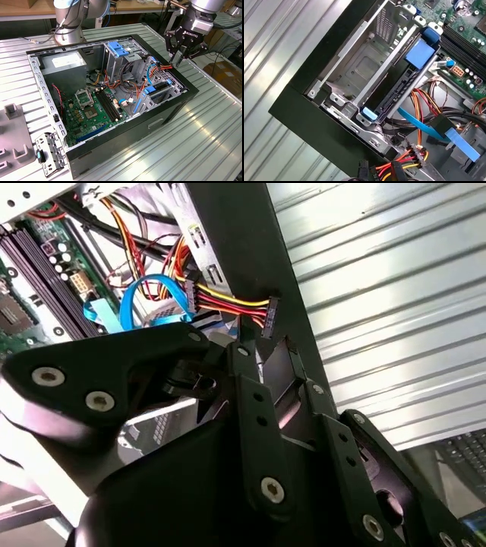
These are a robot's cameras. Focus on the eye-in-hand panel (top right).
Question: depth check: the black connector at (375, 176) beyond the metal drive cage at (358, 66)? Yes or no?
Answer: No

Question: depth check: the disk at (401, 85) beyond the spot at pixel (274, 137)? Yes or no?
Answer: No

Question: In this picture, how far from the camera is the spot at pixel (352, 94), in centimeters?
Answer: That's 35.1 cm.

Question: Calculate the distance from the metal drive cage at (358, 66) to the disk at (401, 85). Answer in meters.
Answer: Approximately 0.168 m.

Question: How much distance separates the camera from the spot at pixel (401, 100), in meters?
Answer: It's 0.214 m away.

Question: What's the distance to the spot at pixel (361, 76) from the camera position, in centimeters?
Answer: The depth is 36.3 cm.

